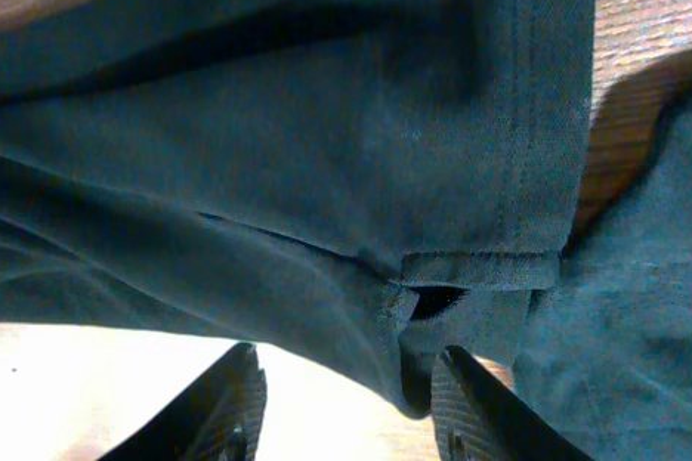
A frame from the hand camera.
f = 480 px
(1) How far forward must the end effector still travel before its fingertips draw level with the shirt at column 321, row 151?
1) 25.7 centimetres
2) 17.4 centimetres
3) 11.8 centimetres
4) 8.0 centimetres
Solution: 4
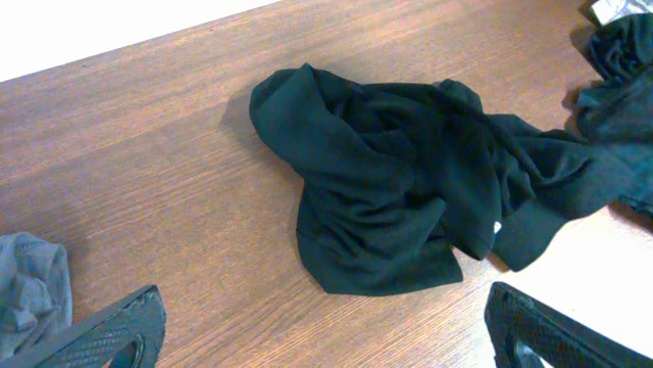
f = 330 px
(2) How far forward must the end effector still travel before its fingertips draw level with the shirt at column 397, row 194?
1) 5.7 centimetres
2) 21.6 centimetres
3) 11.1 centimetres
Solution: 2
